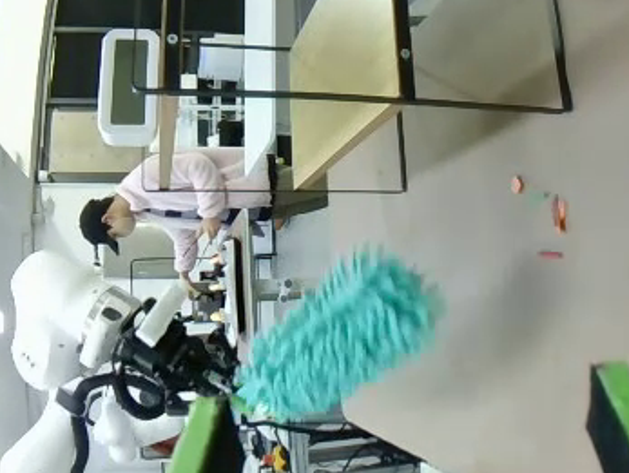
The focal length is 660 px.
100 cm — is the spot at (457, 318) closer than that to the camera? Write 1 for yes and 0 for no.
1
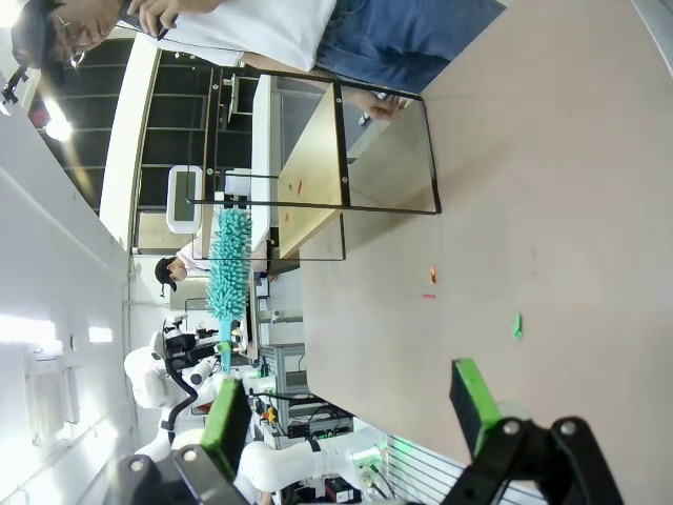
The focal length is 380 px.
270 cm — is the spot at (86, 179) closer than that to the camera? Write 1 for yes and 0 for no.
0
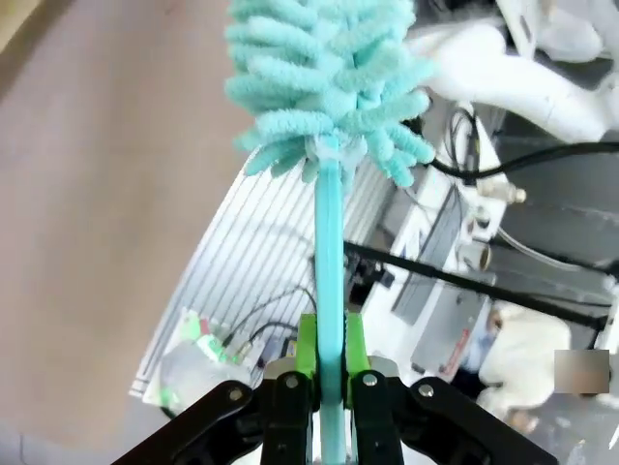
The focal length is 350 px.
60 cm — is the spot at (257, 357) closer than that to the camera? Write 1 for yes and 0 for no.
0
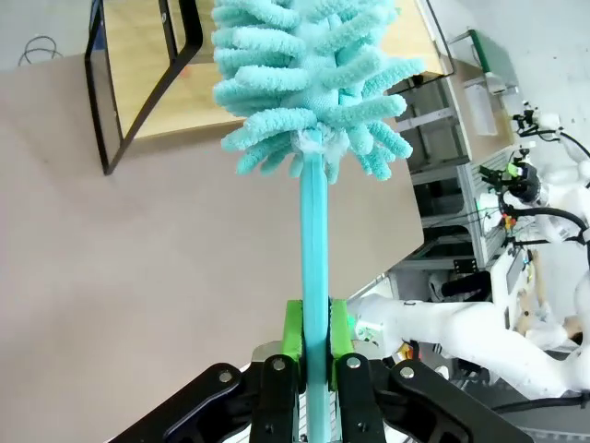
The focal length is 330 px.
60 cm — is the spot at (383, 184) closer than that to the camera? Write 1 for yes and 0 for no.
0
